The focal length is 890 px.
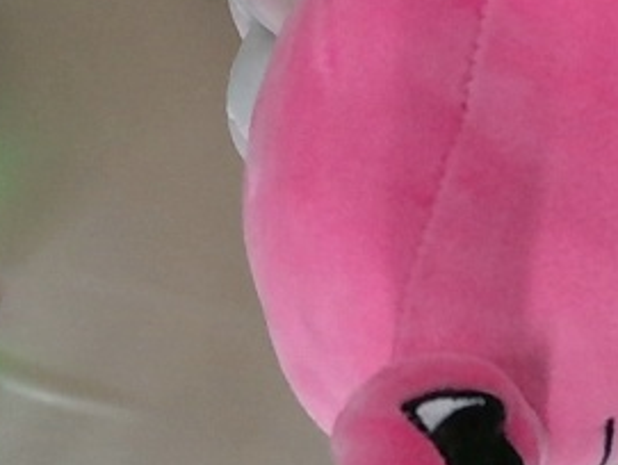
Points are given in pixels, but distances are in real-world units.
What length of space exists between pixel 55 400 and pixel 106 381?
0.111 meters

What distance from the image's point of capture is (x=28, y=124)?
0.760 meters

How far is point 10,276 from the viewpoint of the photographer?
943 mm

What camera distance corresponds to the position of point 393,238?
0.159m

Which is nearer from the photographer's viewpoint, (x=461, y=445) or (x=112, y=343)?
(x=461, y=445)

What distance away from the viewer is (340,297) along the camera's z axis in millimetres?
162

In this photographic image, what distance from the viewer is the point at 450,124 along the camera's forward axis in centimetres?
16.0

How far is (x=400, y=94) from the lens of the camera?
164 mm

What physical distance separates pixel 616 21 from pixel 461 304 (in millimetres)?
60

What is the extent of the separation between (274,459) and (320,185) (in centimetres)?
92.1

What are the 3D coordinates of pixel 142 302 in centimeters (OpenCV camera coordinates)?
(-15.5, 6.8, 89.3)

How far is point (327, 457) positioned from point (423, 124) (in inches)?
34.73

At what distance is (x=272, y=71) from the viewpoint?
7.45 inches

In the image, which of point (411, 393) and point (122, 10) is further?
point (122, 10)

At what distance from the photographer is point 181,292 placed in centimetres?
86.2

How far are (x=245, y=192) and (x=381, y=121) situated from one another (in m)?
0.041

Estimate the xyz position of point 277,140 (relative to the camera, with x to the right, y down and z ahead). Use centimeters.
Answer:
(-0.6, -1.8, 18.1)

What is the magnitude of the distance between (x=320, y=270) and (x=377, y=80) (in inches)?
1.45

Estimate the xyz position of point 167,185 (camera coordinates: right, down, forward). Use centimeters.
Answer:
(-11.1, -3.7, 75.6)

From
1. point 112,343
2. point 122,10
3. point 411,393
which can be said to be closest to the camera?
point 411,393

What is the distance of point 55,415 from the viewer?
1151 mm

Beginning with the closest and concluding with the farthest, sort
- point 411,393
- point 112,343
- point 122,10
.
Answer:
1. point 411,393
2. point 122,10
3. point 112,343
